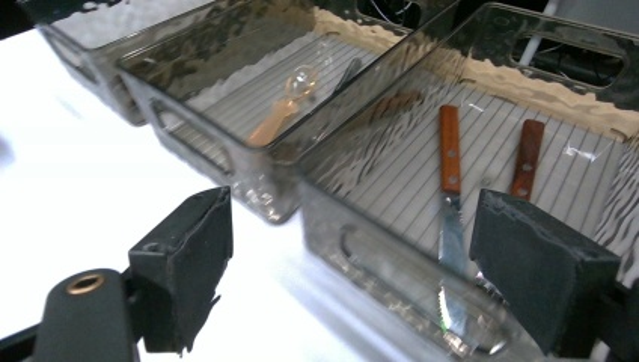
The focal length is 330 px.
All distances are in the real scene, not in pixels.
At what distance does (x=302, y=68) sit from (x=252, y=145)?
212 millimetres

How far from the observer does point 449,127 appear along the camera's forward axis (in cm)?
27.3

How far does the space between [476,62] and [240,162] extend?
0.260 metres

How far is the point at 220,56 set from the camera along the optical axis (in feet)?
1.019

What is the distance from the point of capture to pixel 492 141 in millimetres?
279

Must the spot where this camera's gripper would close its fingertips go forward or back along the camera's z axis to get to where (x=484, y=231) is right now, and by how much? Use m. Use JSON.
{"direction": "back", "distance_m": 0.021}

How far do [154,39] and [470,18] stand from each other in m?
0.263

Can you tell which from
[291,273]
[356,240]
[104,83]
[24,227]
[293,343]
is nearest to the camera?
[356,240]

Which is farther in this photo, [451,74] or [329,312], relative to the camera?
[451,74]

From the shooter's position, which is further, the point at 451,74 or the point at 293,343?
the point at 451,74

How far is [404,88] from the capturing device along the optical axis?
226 millimetres

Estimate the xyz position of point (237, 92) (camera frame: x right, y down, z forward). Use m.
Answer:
(-0.084, -0.090, 0.335)

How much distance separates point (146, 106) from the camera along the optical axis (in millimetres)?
245

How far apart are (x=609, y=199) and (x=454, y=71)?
0.523 ft

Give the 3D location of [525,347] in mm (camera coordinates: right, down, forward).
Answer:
(78, 64, 124)

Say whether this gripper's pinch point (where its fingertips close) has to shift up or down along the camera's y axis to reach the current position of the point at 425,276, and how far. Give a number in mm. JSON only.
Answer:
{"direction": "down", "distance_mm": 34}

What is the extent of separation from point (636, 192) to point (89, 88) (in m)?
0.462

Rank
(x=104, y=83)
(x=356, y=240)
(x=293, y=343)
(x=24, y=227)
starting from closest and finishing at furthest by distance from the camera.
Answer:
(x=356, y=240), (x=293, y=343), (x=24, y=227), (x=104, y=83)

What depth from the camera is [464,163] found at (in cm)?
26.2

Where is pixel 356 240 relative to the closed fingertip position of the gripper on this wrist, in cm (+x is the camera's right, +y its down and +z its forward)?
(0.9, 2.3, 4.9)

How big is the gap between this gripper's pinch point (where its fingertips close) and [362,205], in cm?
12.8

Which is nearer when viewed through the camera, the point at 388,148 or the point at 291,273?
the point at 291,273

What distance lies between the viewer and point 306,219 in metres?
0.188

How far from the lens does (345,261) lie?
18.7cm

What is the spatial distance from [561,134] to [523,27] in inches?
3.86

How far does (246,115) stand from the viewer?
311mm

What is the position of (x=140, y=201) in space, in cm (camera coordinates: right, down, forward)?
(-13.6, 1.5, 24.9)
